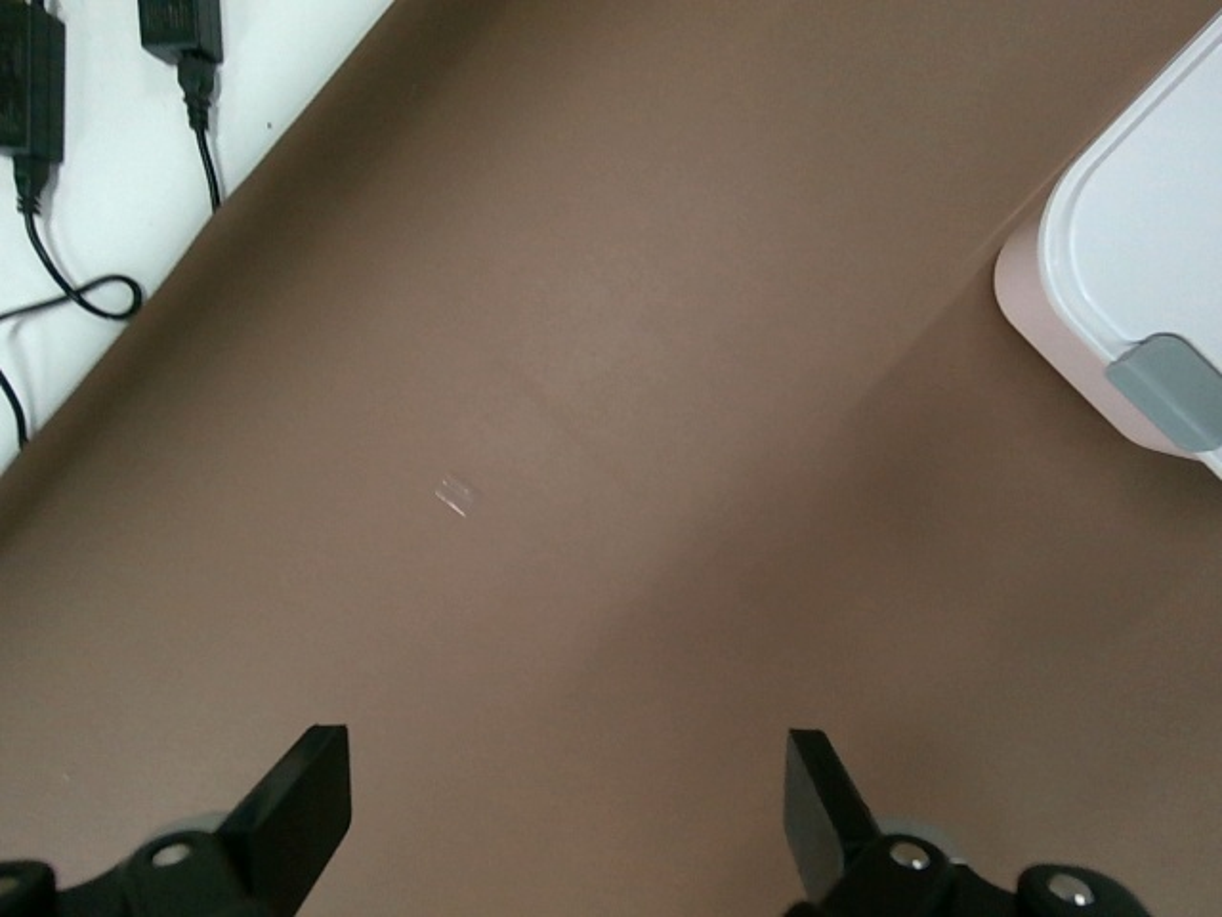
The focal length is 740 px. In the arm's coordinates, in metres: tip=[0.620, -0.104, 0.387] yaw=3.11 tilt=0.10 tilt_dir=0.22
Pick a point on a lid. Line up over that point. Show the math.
Lid: pixel (1131, 234)
Where the gripper would land: (653, 491)
Offset right in the image ≈ 0.250 m
Offset up in the image ≈ 0.151 m
Image right, in the arm's axes = (cos(yaw), sin(yaw)) = (cos(3.11), sin(3.11)) = (-1.000, 0.032)
Image up, in the arm's axes = (-sin(yaw), cos(yaw)) = (-0.032, -1.000)
Move = offset right × image right + offset up × image up = 0.250 × (-1.000, 0.032) + 0.151 × (-0.032, -1.000) = (-0.255, -0.143) m
Goal = tip + move = (0.620, -0.104) + (-0.255, -0.143) = (0.365, -0.247) m
Distance to move = √((-0.255)² + (-0.143)²) = 0.292 m
Already lined up (within 0.02 m)? 0.292 ≥ 0.02, so no
